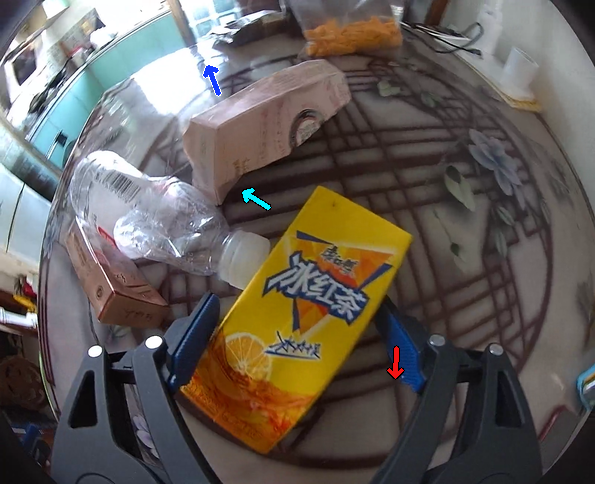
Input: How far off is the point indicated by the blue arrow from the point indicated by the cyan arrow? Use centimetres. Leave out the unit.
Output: 25.6
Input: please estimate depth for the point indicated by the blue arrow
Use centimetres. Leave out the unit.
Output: 25.9
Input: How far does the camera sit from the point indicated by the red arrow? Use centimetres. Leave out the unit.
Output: 10.9
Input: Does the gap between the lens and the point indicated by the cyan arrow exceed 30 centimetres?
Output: no
